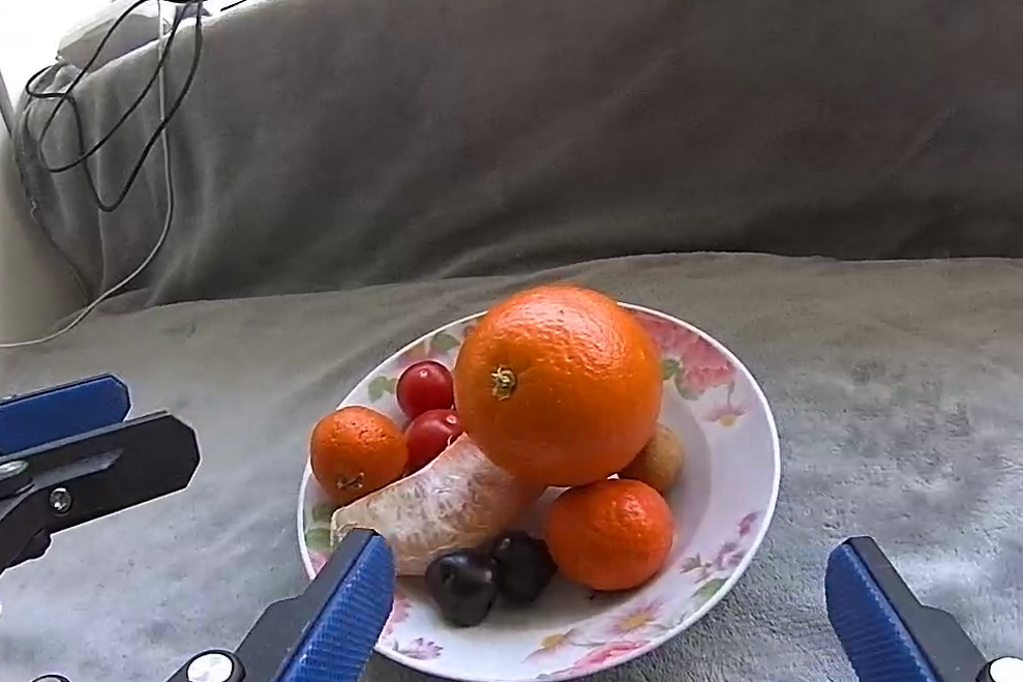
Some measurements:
Operator: Suppose a coordinate system puts the red cherry tomato at (425, 383) at a lower x than the brownish oval fruit at (661, 462). Toward which image side, right or left, does x increase? Format: JSON
Robot: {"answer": "right"}
Operator: With x increasing to the right across the image, is the x-coordinate of the red cherry tomato at (425, 383) less than that of the brownish oval fruit at (661, 462)? Format: JSON
Robot: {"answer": "yes"}
Operator: With a depth crop keeping only points farther than some threshold, which of the red cherry tomato at (425, 383) or the large glossy orange at (558, 387) could be kept while the other is removed? Format: JSON
Robot: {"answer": "the red cherry tomato"}
Operator: If an ultrasonic sensor beside the lens pinged both, which echo would return last: the red cherry tomato at (425, 383) or the large glossy orange at (558, 387)? Format: JSON
Robot: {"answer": "the red cherry tomato"}
